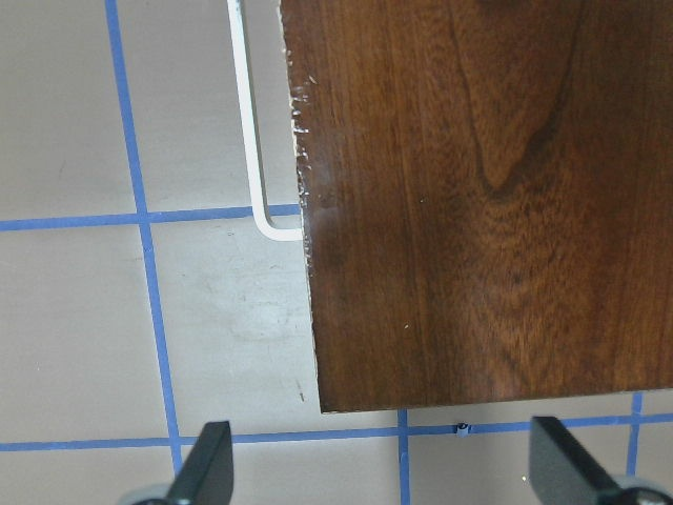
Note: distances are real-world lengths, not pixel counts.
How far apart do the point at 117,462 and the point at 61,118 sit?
1.170ft

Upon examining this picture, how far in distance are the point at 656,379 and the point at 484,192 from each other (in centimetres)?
14.5

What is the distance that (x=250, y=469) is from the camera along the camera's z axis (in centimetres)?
52.2

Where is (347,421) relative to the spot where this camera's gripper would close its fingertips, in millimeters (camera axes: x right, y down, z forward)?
(-4, 116, 348)

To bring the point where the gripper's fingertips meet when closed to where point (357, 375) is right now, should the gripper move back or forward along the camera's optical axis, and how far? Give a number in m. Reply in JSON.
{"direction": "forward", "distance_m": 0.110}

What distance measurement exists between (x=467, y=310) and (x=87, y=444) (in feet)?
1.498

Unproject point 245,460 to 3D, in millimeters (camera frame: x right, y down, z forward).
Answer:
(-100, 219, 519)

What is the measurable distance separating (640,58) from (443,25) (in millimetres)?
97

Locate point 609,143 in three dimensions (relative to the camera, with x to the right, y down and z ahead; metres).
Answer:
(0.134, -0.055, 0.242)

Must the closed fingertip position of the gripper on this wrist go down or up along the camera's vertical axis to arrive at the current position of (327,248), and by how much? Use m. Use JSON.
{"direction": "up", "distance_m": 0.060}

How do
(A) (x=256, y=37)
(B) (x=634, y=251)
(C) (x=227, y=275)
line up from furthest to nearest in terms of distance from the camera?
(C) (x=227, y=275), (A) (x=256, y=37), (B) (x=634, y=251)

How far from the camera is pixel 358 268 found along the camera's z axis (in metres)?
0.259

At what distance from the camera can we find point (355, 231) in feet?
0.835

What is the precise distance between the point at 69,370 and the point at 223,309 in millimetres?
175

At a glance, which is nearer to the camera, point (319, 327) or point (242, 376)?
point (319, 327)

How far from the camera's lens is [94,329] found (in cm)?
49.1

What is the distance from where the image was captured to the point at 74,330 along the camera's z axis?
49.1 centimetres

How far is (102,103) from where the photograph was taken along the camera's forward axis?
44.4 centimetres

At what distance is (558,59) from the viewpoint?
23.4 centimetres

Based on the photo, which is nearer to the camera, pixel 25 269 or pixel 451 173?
pixel 451 173

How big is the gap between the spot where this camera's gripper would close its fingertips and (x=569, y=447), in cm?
6.0

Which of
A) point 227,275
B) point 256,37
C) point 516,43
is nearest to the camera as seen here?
point 516,43

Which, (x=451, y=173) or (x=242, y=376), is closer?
(x=451, y=173)

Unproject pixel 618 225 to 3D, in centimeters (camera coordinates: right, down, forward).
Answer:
(14.4, -1.5, 25.2)

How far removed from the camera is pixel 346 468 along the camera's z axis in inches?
20.47

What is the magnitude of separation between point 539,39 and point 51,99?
0.418 meters

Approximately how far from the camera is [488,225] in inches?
9.93
